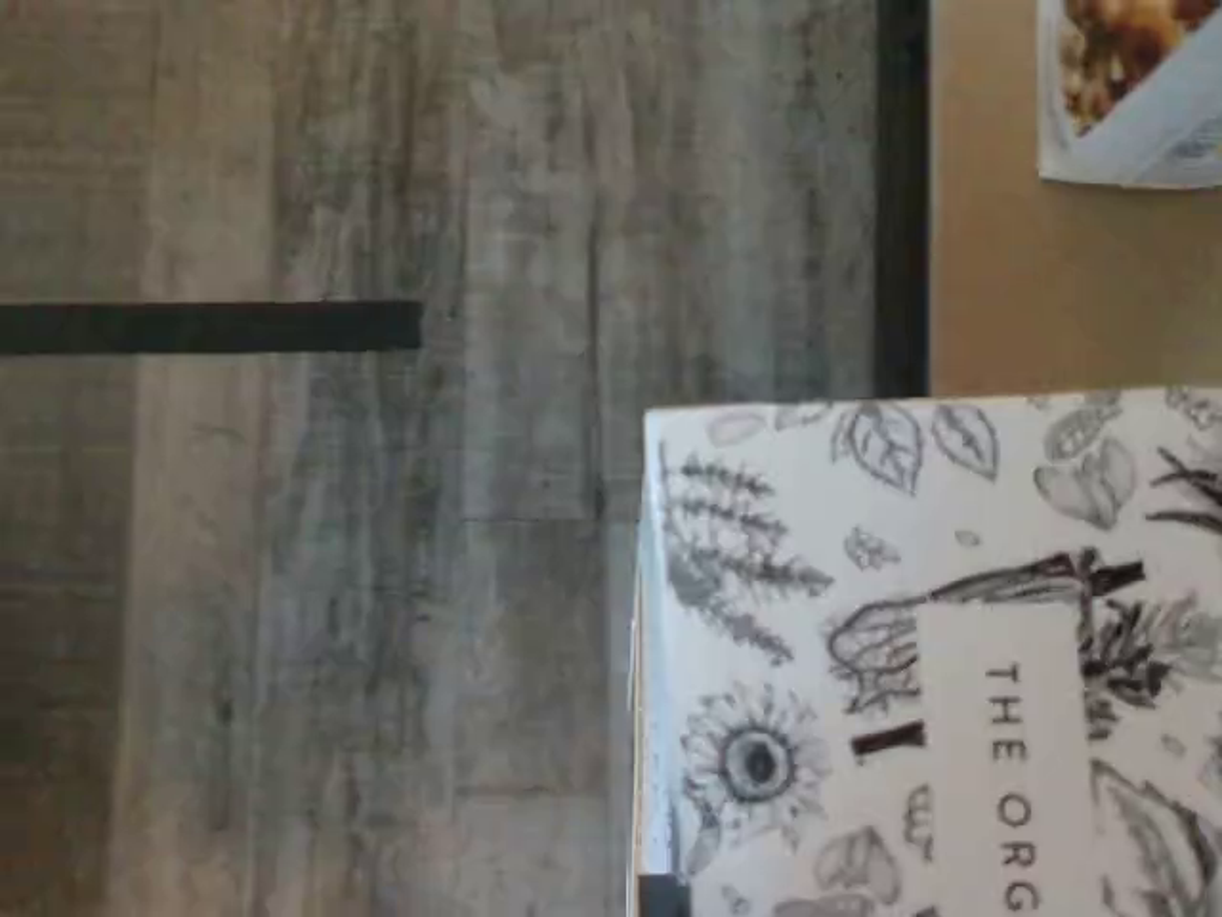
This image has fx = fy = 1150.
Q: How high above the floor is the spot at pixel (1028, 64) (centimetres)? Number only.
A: 7.2
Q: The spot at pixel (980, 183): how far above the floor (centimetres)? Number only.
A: 7.2
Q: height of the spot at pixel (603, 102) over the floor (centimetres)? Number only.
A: 0.0
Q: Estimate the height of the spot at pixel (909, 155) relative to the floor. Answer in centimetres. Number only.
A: 0.0
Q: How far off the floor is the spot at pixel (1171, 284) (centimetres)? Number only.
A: 7.3
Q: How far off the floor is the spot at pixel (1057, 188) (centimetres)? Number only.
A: 7.3
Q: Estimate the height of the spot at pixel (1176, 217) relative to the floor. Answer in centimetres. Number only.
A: 7.3
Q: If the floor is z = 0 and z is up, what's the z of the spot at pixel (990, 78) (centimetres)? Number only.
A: 7.2
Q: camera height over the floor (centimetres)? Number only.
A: 41.7
